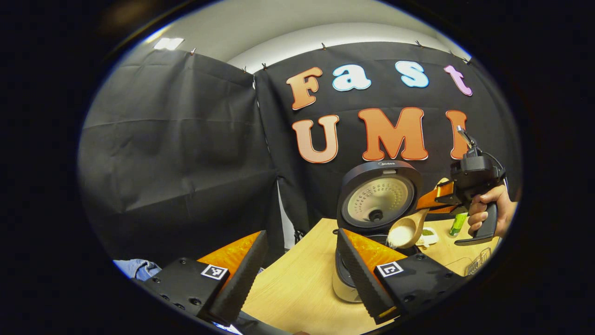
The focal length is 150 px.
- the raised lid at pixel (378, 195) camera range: 0.33 meters
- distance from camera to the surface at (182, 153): 0.51 meters
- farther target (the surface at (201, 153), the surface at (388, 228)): the surface at (201, 153)
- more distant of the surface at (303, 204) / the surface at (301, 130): the surface at (303, 204)
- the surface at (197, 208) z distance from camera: 0.55 meters
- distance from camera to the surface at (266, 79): 1.03 meters
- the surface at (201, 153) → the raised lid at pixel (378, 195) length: 0.74 meters
